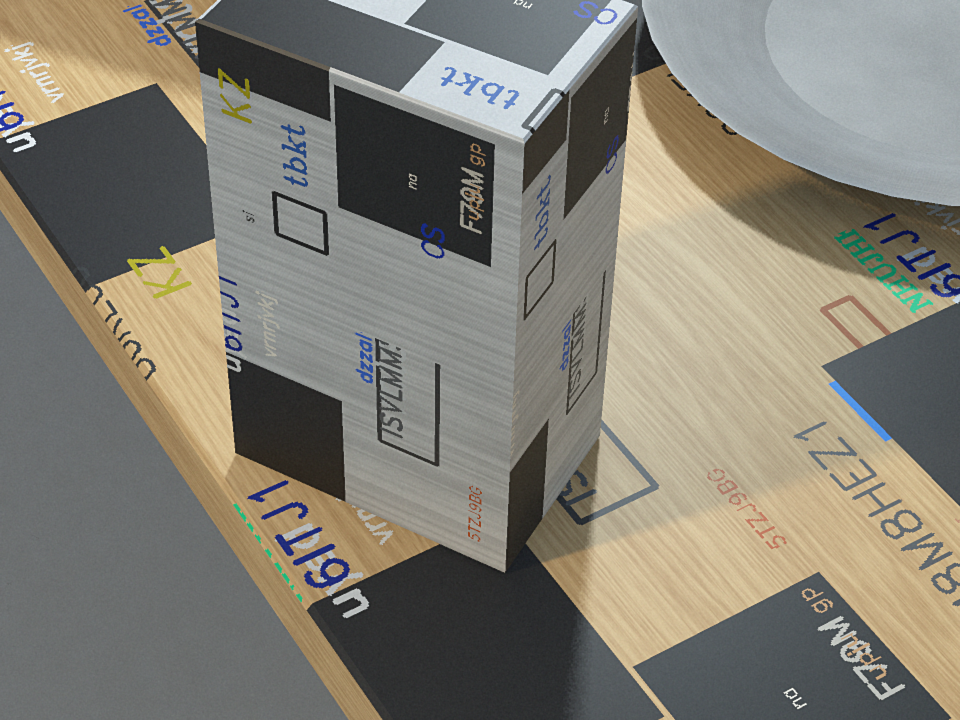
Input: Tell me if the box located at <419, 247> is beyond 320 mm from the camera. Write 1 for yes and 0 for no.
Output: 1
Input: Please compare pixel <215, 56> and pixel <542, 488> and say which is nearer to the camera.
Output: pixel <215, 56>
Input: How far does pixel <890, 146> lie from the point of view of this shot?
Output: Somewhere near 778 mm.
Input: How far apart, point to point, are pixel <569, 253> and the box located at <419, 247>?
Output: I'd say 44 mm.
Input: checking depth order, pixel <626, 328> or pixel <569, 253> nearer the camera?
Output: Pixel <569, 253>, I think.
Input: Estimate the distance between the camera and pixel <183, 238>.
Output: 745 mm from the camera.
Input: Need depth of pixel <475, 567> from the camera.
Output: 649 mm or so.
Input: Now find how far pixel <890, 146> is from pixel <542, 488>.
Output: Roughly 215 mm in a straight line.
